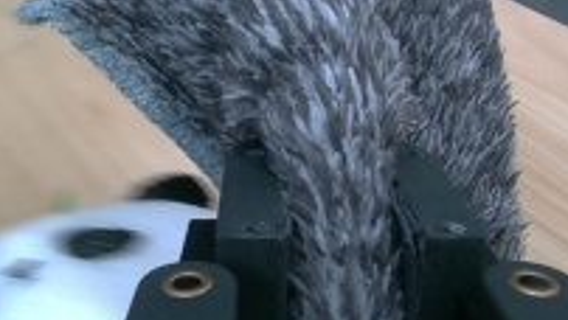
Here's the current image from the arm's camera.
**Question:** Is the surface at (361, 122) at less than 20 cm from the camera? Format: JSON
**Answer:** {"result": true}

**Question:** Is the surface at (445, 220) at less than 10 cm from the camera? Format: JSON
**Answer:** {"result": true}

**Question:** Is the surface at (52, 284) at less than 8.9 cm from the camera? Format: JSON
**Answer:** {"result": false}

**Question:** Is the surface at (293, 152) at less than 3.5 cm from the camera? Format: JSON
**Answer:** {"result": false}

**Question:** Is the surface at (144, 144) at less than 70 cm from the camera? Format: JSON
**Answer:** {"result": true}

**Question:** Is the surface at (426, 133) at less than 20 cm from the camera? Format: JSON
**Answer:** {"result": true}

